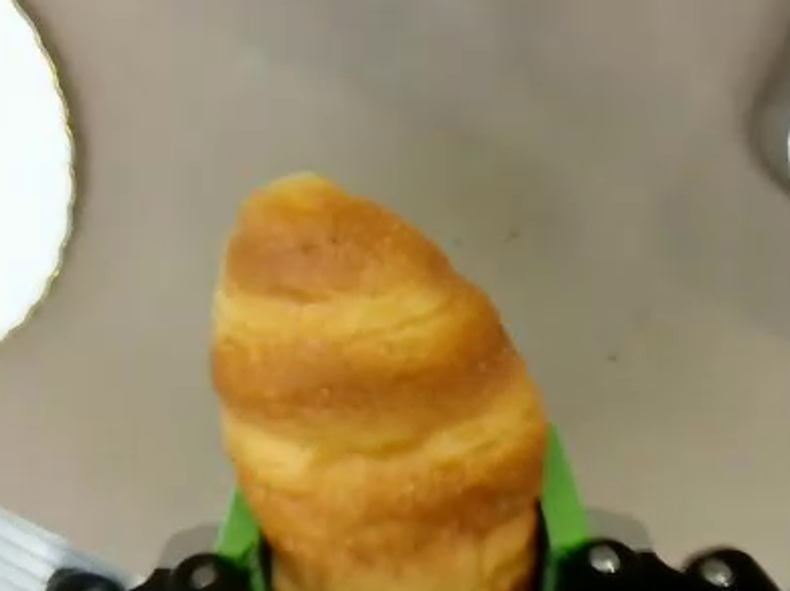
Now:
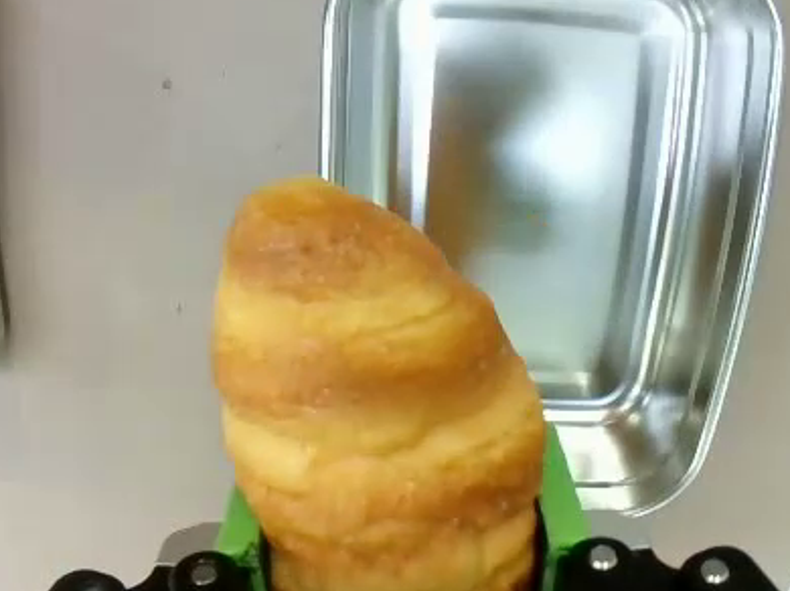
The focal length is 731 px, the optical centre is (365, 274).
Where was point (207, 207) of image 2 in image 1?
out of view
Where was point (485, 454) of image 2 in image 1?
moved
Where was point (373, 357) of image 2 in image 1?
moved
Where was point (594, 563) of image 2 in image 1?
on the gripper
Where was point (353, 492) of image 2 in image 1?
moved
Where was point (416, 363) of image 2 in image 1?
moved
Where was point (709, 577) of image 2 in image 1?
on the gripper
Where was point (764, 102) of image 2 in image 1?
out of view
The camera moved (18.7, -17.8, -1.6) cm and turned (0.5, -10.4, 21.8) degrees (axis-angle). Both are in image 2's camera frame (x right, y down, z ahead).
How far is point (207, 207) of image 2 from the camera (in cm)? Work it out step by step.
In image 1: out of view, so can't triangulate
Depth ≈ 26.2 cm
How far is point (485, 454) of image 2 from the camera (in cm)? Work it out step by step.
In image 1: it moved, so can't triangulate
Depth ≈ 11.2 cm
